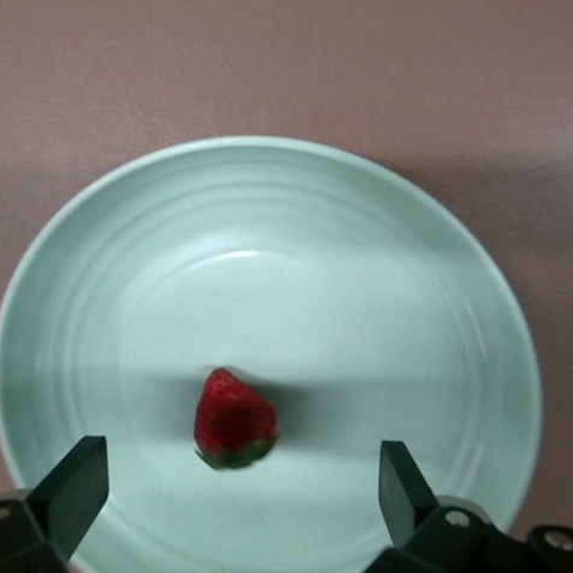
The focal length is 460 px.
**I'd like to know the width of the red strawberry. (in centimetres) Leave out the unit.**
3.0

